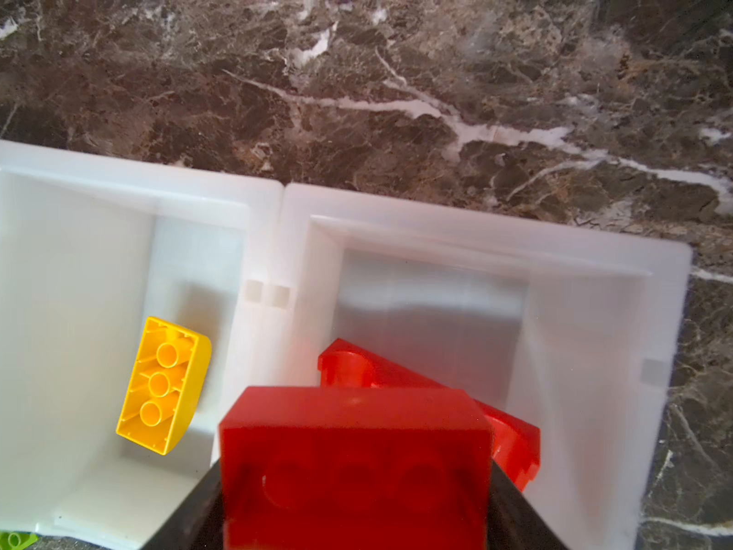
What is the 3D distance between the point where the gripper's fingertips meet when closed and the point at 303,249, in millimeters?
63

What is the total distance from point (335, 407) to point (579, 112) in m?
0.187

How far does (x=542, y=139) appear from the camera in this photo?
6.68 inches

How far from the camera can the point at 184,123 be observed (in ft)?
0.615

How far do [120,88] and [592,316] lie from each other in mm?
278

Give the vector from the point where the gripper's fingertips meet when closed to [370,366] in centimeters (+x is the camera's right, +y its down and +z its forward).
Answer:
(0.8, -1.4, 4.8)

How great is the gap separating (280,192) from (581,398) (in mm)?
120

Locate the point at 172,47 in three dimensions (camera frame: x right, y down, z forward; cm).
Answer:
(-12.0, -13.1, 18.9)

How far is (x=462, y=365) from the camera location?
0.170 m

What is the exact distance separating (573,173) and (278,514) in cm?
19.1

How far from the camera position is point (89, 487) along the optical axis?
0.503 ft

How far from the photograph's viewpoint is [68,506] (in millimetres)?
143

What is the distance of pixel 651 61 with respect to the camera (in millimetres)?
166

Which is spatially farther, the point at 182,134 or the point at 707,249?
the point at 182,134

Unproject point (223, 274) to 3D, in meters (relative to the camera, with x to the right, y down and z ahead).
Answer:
(-0.085, 0.000, 0.179)

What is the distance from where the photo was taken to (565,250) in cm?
9.3

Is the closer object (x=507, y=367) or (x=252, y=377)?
(x=252, y=377)

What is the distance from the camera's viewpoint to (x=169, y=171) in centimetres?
10.3

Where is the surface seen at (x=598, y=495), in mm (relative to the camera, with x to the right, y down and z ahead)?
(69, 61, 93)

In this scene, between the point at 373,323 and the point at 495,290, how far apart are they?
0.067 metres

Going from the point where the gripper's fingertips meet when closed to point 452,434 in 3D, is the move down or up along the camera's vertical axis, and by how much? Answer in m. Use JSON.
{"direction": "up", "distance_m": 0.023}

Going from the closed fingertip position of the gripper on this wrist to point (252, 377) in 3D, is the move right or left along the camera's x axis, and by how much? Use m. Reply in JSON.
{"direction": "left", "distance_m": 0.032}

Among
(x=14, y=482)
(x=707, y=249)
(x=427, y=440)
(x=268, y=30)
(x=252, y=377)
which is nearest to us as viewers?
(x=427, y=440)

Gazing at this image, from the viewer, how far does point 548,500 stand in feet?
0.372

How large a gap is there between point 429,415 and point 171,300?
176 mm

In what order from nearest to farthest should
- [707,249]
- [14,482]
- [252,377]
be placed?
[252,377] < [14,482] < [707,249]

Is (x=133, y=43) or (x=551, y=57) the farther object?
(x=133, y=43)
